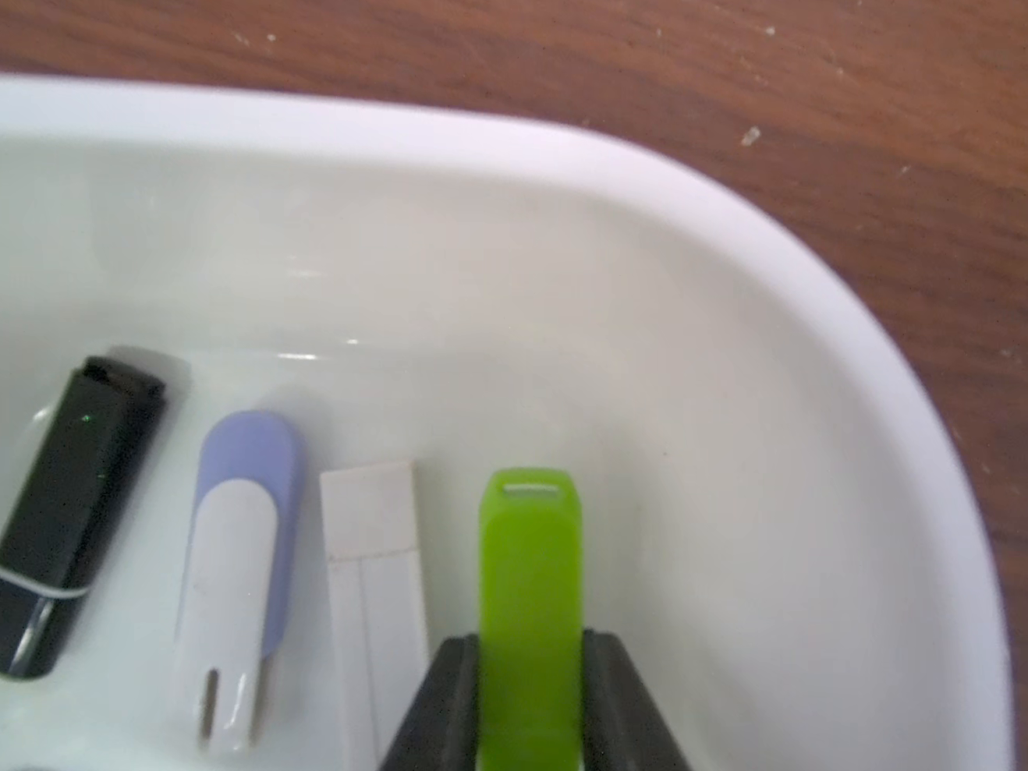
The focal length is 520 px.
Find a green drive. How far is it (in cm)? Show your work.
Location: (532, 564)
Endpoints: (480, 646), (580, 646)
Size in pixels = 580 - 480 = 100 px
Actual size: about 1.6 cm
Distance from the camera = focal length * actual size / size in pixels = 520 * 1.6 / 100 = 8.3 cm
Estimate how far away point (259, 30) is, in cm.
12.9
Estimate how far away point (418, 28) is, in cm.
13.1
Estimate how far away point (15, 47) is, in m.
0.126
